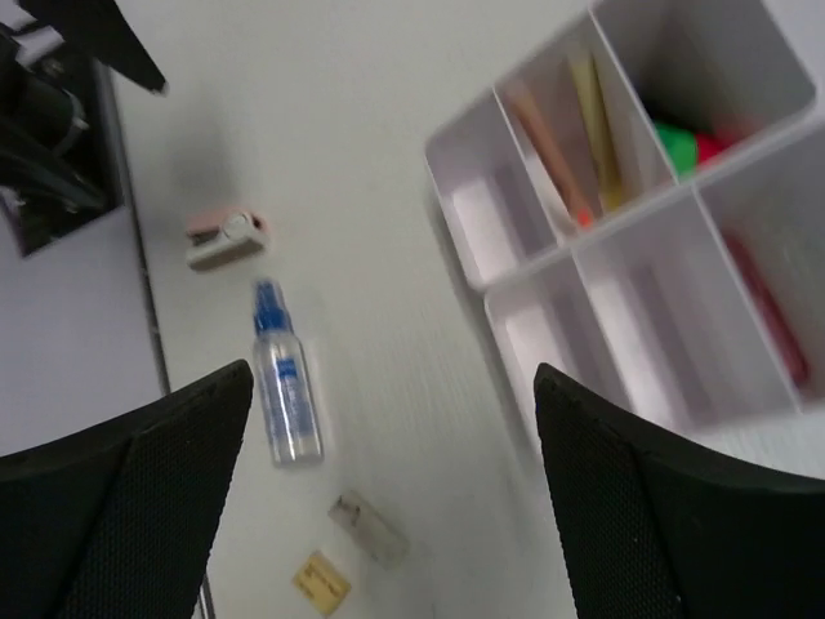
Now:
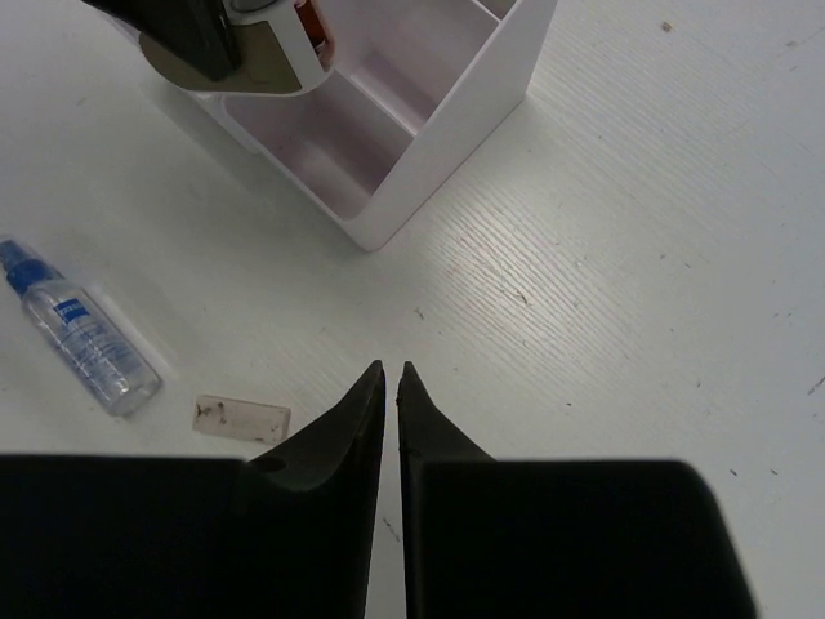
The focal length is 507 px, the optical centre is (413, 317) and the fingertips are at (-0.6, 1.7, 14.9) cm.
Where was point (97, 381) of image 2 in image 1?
[277, 438]
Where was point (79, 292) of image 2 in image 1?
[297, 347]
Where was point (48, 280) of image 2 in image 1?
[280, 329]
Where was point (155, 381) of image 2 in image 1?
[318, 455]
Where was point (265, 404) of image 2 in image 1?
[393, 528]
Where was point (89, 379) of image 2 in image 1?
[272, 433]
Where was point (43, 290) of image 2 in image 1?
[273, 337]
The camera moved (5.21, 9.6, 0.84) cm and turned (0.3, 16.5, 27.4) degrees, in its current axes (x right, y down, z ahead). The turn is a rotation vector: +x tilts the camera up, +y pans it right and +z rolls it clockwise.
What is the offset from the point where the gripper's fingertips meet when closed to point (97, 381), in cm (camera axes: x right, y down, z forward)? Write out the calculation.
Same point in image 1: (277, 438)
Lens distortion: small
Without the rotation = (277, 438) rotated by (-0.3, -16.5, -27.4) degrees = (193, 545)
Parallax in y = 545 − 381 = 164 px
Pixels from centre = 545 − 317 = 228 px
Depth = (focal length × move down − pixels from centre × move ahead) ÷ parallax = (507 × 9.6 − 228 × 0.84) ÷ 164 = (4867.2 − 191.52) ÷ 164 = 4675.68 ÷ 164 = 28.5 cm
Right of the camera ≈ -18.0 cm
Down from the camera ≈ 3.6 cm
Offset = (right, down, depth) − fingertips = (-18.0, 3.6, 28.5) − (-0.6, 1.7, 14.9) = (-17.4, 1.9, 13.6) cm
Between the fingers? no
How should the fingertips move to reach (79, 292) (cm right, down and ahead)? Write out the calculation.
Same point in image 1: (297, 347)
Lens distortion: small
Without the rotation = (297, 347) rotated by (-0.3, -16.5, -27.4) degrees = (166, 446)
Parallax in y = 446 − 292 = 154 px
Pixels from centre = 446 − 317 = 129 px
Depth = (focal length × move down − pixels from centre × move ahead) ÷ parallax = (507 × 9.6 − 129 × 0.84) ÷ 154 = (4867.2 − 108.36) ÷ 154 = 4758.84 ÷ 154 = 30.9 cm
Right of the camera ≈ -20.6 cm
Down from the camera ≈ -1.5 cm
Offset = (right, down, depth) − fingertips = (-20.6, -1.5, 30.9) − (-0.6, 1.7, 14.9) = (-20.0, -3.2, 16.0) cm
Between the fingers? no
